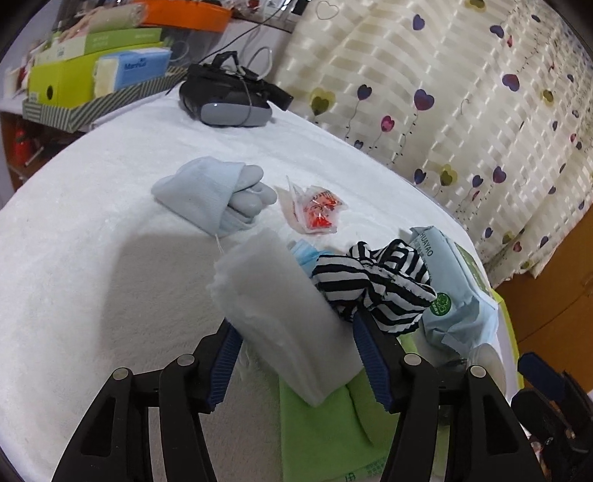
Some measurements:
Q1. Give me the range from the camera to the surface at [180, 205]. In centimeters, please. A rough figure will do. Digits only.
A1. 16

Q2. Could you figure out which of the surface at [274, 352] and the surface at [253, 119] is farther away?
A2. surface at [253, 119]

Q3. Which lies at a shorter distance from the camera: the surface at [412, 129] or the surface at [334, 336]?
A3. surface at [334, 336]

Q4. Could you estimate how far the surface at [318, 129] is from the camera in centimeters? A rough figure will do. Digits only.
A4. 44

Q5. Please verify whether the lens is less than 4 cm from the surface at [253, 448]. Return a boolean.
A5. False

